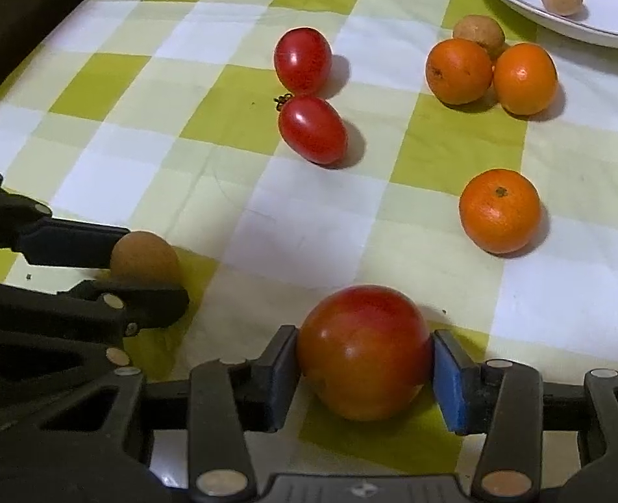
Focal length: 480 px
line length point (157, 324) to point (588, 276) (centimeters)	16.9
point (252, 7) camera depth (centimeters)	28.9
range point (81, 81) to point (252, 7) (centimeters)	12.4
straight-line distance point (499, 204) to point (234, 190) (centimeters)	11.7
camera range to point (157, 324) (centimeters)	17.5
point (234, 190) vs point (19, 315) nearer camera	point (19, 315)
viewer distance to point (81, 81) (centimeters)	28.4
